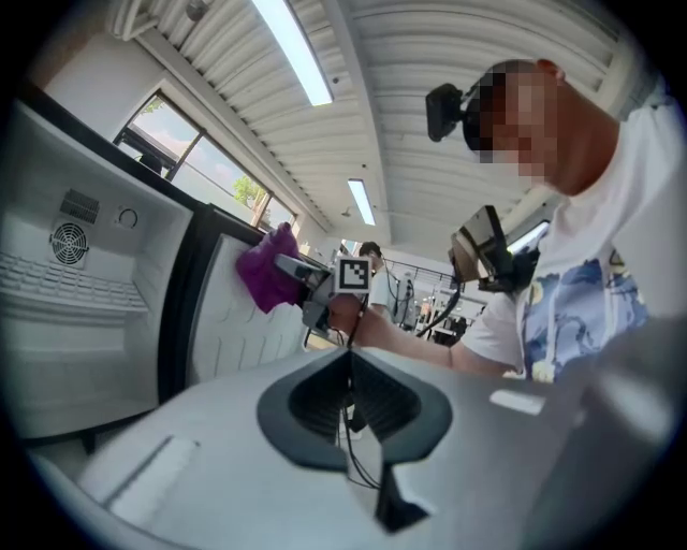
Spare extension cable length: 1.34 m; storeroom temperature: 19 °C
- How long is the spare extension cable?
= 1.34 m
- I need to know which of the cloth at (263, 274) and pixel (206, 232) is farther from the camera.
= cloth at (263, 274)
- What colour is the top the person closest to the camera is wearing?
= White with a blue print
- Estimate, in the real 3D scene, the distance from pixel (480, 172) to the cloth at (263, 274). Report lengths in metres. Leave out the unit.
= 2.22
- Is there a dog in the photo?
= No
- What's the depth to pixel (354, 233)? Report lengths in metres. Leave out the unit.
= 3.84
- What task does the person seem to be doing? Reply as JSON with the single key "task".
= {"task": "wiping the inside of an open appliance with a cloth held in a gripper"}
